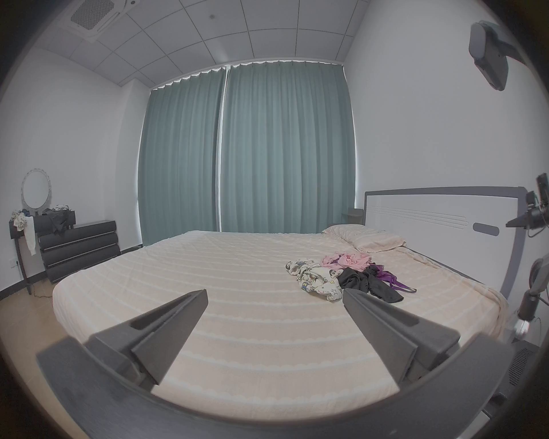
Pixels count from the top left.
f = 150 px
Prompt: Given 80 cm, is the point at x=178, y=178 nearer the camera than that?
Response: No.

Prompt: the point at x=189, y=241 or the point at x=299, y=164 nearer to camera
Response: point at x=189, y=241

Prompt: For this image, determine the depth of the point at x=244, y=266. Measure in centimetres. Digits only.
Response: 77

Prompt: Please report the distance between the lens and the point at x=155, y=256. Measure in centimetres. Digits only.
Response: 80

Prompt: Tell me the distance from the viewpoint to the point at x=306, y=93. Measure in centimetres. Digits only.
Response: 164

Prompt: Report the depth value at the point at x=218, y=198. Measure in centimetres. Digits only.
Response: 187

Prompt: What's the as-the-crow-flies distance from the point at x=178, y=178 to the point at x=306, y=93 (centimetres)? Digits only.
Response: 217

